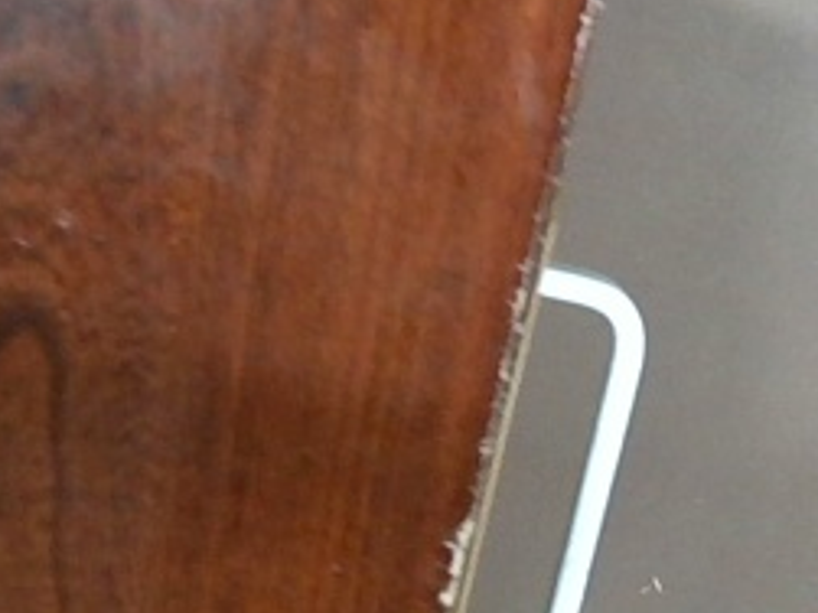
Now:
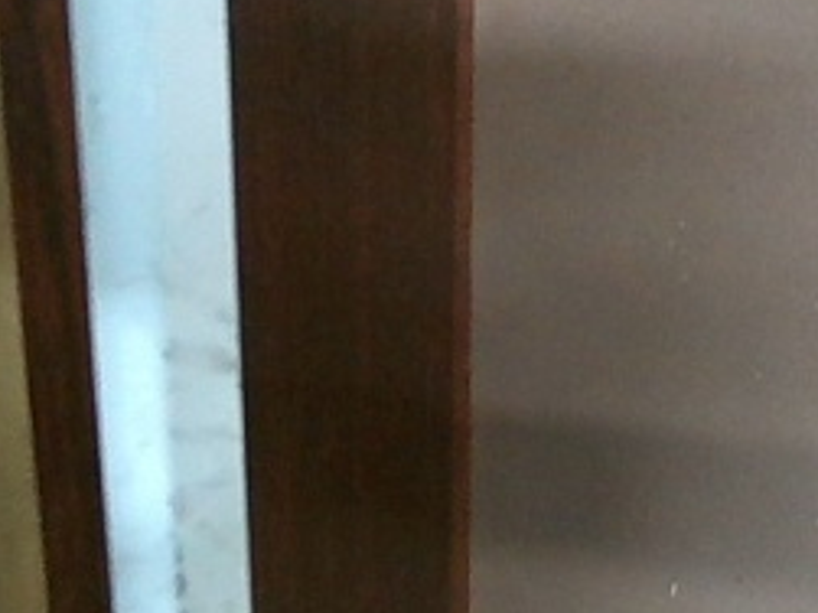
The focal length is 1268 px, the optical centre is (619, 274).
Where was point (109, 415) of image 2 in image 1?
[574, 510]
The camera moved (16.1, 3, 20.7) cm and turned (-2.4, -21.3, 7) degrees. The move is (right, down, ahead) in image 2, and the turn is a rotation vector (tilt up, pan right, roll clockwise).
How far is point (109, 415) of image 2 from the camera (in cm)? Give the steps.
Match in image 1: (574, 510)
Lens distortion: small
Without the rotation = (574, 510) rotated by (2.4, 21.3, -7) degrees = (1088, 442)
Disparity in x = 1088 − 109 = 979 px
Pixels from centre = 1088 − 619 = 469 px
Depth = (focal length × move right − pixels from centre × move ahead) ÷ disparity = (1268 × 16.1 − 469 × 20.7) ÷ 979 = (20414.8 − 9708.3) ÷ 979 = 10706.5 ÷ 979 = 10.9 cm
